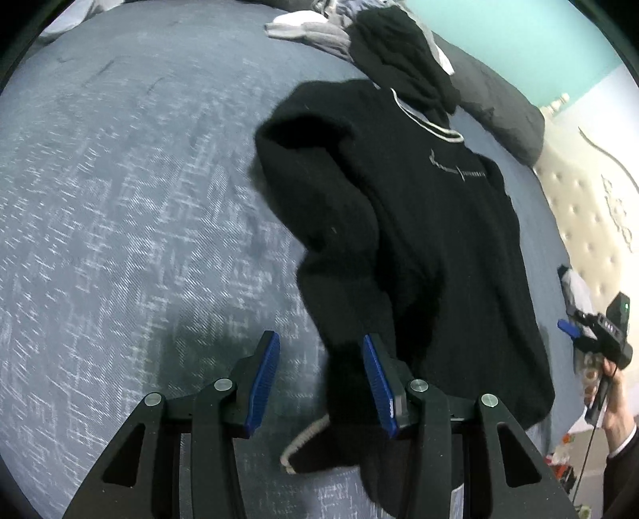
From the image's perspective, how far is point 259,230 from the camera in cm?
16.1

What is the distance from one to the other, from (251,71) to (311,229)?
24.8 centimetres

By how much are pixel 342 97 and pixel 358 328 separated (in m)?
0.237

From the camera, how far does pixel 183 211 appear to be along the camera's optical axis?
0.139 meters

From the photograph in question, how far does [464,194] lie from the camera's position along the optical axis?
11.65 inches

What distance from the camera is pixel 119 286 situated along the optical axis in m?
0.107

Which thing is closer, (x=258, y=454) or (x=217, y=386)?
(x=217, y=386)

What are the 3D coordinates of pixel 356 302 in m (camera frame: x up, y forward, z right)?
(-0.020, 0.161, 0.024)

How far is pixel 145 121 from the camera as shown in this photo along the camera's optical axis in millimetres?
142

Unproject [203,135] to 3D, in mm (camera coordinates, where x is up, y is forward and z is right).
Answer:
(111, 162, -95)

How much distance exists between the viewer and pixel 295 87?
24.4 cm

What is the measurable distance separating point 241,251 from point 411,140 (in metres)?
0.284

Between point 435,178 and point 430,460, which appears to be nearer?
point 430,460

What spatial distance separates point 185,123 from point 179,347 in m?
0.177

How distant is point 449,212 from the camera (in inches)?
10.48

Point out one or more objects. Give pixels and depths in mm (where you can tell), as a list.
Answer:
- dark grey duvet [499,104]: 604 mm
- black sweater [439,248]
- white-edged cuff [304,443]: 129 mm
- blue-grey bedspread [140,200]: 125 mm
- cream tufted headboard [591,208]

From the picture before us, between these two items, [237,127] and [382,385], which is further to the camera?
[237,127]

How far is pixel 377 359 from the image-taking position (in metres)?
0.087
